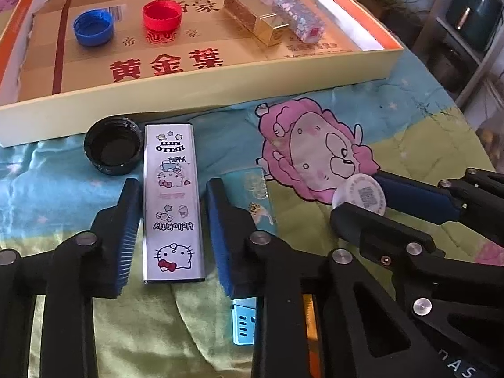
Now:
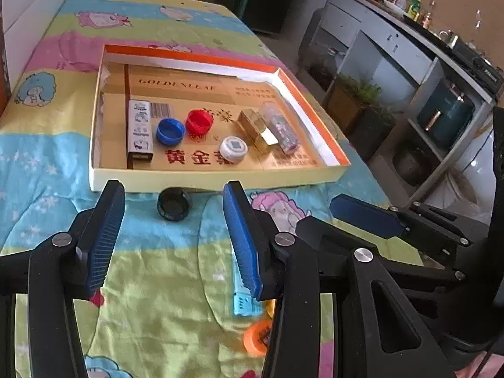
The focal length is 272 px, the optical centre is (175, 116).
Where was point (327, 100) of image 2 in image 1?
hidden
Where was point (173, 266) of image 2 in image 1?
hidden
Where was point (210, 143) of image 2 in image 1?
[183, 42]
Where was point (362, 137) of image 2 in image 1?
hidden
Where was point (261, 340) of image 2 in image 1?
out of view
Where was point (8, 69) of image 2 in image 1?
out of view
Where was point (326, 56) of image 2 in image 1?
out of view
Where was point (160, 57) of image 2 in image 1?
out of view
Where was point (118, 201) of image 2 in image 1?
on the gripper
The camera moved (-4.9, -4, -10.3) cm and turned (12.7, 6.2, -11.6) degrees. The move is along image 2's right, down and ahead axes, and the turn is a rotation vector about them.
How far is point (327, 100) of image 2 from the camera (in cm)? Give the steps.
Same point in image 1: hidden, so can't triangulate
Depth by eye ≈ 143.0 cm
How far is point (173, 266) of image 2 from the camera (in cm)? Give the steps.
Same point in image 1: hidden, so can't triangulate
Depth by eye ≈ 18.7 cm
